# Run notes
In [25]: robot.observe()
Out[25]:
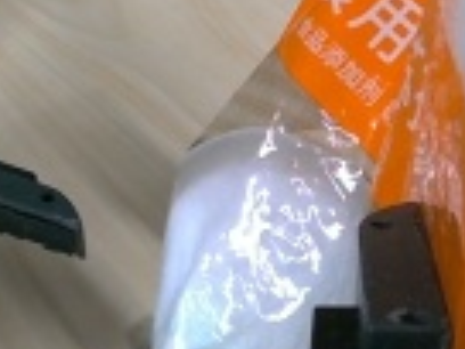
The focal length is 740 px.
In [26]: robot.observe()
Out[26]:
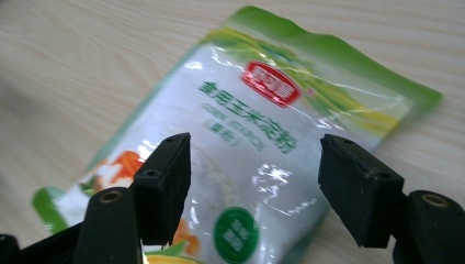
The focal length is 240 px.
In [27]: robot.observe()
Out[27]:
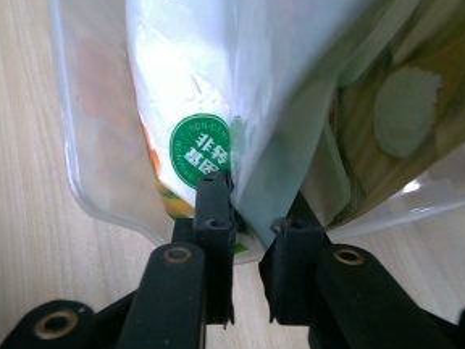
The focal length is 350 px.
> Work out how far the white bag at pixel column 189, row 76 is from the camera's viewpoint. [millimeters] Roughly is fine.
106
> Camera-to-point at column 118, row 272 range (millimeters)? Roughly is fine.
172
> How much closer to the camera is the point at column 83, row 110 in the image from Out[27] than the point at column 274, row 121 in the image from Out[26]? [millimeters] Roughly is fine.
41
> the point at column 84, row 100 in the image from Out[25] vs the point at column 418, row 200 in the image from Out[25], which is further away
point at column 84, row 100 in the image from Out[25]
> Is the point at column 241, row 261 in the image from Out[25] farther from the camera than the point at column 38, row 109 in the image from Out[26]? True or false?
False.
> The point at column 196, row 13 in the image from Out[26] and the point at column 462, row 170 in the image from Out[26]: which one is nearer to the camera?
point at column 462, row 170 in the image from Out[26]
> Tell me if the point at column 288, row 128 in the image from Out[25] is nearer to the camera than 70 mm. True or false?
False.
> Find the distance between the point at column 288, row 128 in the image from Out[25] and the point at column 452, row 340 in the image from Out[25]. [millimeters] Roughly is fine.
85
